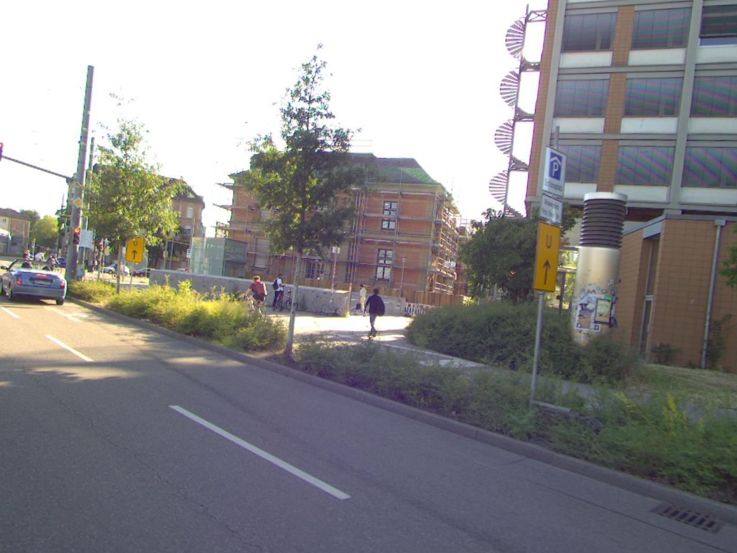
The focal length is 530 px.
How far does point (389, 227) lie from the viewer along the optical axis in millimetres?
51633

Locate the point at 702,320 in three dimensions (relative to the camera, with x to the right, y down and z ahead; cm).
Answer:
(1100, 141, 1783)

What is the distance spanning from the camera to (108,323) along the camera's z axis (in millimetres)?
14337

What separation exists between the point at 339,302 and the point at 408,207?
20597 mm

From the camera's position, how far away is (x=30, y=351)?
8447 millimetres

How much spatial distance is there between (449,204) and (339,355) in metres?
39.6

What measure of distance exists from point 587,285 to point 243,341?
8064 mm

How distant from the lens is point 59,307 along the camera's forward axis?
1745cm

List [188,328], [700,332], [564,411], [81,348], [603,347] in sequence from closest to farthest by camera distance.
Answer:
[564,411], [81,348], [603,347], [188,328], [700,332]

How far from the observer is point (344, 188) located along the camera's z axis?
34.9 feet

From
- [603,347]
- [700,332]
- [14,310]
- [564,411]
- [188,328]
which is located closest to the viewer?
[564,411]

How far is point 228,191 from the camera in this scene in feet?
173

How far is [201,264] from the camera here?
41.8m

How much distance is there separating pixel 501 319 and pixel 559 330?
1.56m

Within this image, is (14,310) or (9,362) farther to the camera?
(14,310)

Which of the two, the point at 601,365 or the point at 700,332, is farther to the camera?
the point at 700,332

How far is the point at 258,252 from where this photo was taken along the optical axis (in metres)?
49.0

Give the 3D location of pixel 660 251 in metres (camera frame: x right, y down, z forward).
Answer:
(10.04, -0.82, 18.63)

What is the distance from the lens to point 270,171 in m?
10.9

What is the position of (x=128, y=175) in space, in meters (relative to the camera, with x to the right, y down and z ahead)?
(-8.93, -3.62, 19.46)

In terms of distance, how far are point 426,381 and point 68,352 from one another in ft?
20.1

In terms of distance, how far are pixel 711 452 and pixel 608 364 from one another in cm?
637

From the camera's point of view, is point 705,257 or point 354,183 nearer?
point 354,183
